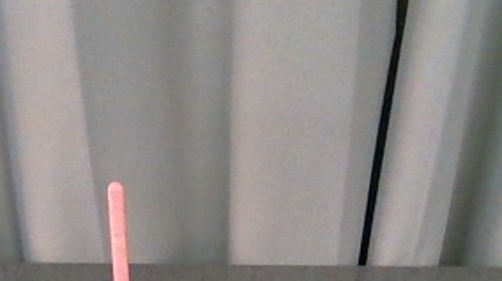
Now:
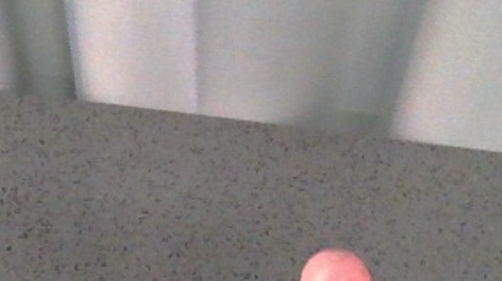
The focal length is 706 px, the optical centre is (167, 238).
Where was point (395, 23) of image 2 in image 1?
[217, 198]
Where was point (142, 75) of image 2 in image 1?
[68, 241]
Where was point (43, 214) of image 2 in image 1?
out of view
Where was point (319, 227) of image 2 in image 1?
out of view
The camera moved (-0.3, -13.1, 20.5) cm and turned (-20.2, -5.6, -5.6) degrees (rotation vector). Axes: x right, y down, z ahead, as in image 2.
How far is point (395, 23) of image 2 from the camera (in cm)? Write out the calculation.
Match in image 1: (217, 198)
Lens distortion: small
Without the rotation = (217, 198) rotated by (20.2, 5.6, 5.6) degrees = (312, -61)
Shift in y = -61 − 23 = -84 px
Pixels from centre = -61 − 238 = -299 px
Depth = (focal length × move down − pixels from centre × move ahead) ÷ shift = (706 × (-13.1) − (-299) × 20.5) ÷ (-84) = (-9248.6 − (-6129.5)) ÷ (-84) = -3119.1 ÷ (-84) = 37.1 cm
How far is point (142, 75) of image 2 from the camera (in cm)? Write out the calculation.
Match in image 1: (68, 241)
Lens distortion: small
Without the rotation = (68, 241) rotated by (20.2, 5.6, 5.6) degrees = (147, -24)
Shift in y = -24 − 75 = -99 px
Pixels from centre = -24 − 238 = -262 px
Depth = (focal length × move down − pixels from centre × move ahead) ÷ shift = (706 × (-13.1) − (-262) × 20.5) ÷ (-99) = (-9248.6 − (-5371)) ÷ (-99) = -3877.6 ÷ (-99) = 39.2 cm
